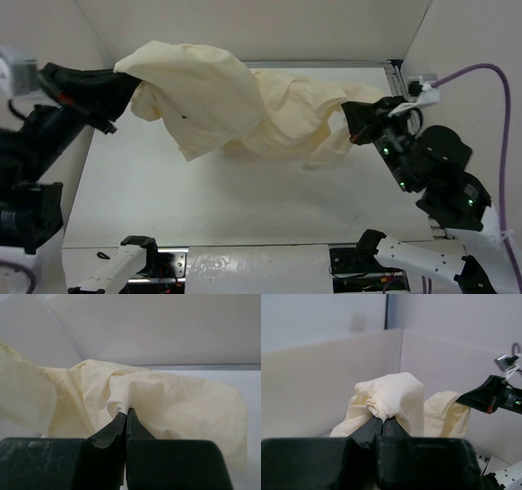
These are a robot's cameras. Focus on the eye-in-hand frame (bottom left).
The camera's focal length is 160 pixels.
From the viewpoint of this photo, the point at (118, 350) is 92.0 cm away.
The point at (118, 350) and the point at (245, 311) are 60.3 cm apart.
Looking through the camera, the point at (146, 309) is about 66.7 cm away.
